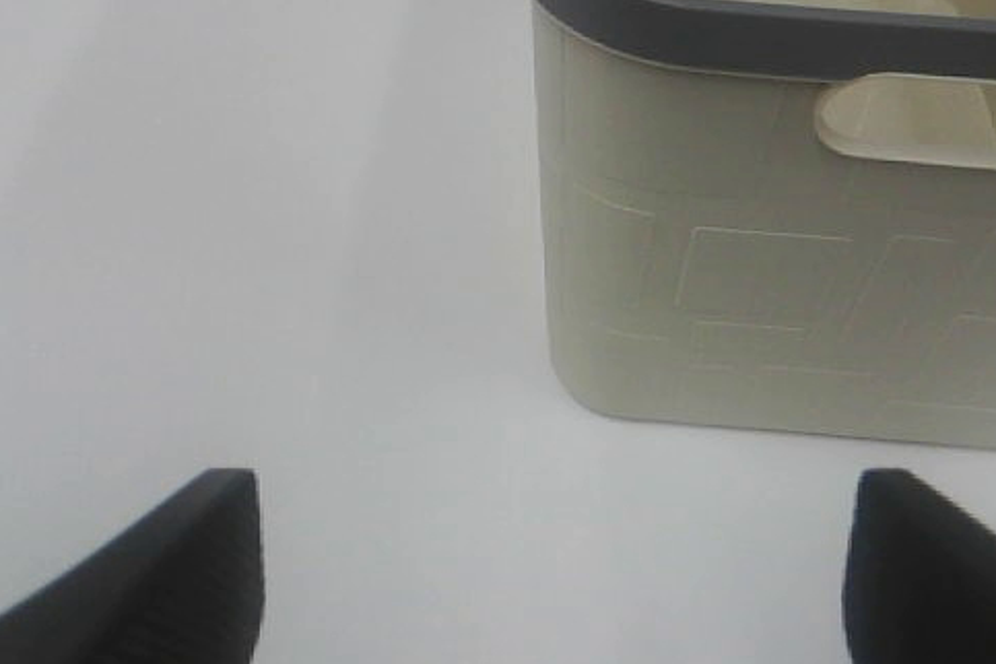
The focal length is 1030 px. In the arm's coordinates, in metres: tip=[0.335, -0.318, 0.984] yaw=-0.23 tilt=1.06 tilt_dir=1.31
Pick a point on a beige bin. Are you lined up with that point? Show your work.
Beige bin: at (867, 227)
Where the gripper would land if lowered straight down: below the picture
Error right in the picture ≈ 0.098 m
Error up in the picture ≈ 0.145 m
Picture right, in the arm's axes = (cos(yaw), sin(yaw)) = (cos(-0.23), sin(-0.23)) = (0.974, -0.228)
Picture up, in the arm's axes = (-sin(yaw), cos(yaw)) = (0.228, 0.974)
Move = error right × picture right + error up × picture up = 0.098 × (0.974, -0.228) + 0.145 × (0.228, 0.974) = (0.129, 0.119) m
Goal = tip + move = (0.335, -0.318) + (0.129, 0.119) = (0.464, -0.199) m
Length of the move = √(0.129² + 0.119²) = 0.176 m
Lined up (within 0.02 m)? 0.176 ≥ 0.02, so no
